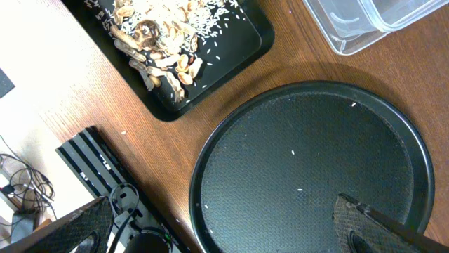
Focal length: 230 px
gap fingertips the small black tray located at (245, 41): 27.2 cm
